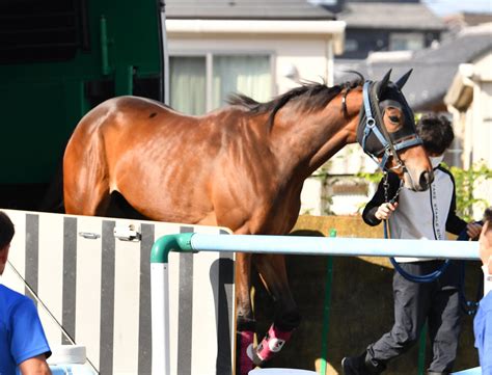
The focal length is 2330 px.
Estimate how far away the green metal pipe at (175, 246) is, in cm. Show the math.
Edges: (150, 255), (194, 251)
Real size ≈ 16.0 cm
Size in pixels = sqrt((194 - 150)^2 + (255 - 251)^2) = 44 px
Distance = focal length * real size / size in pixels = 2330 * 16.0 / 44 = 847.3 cm
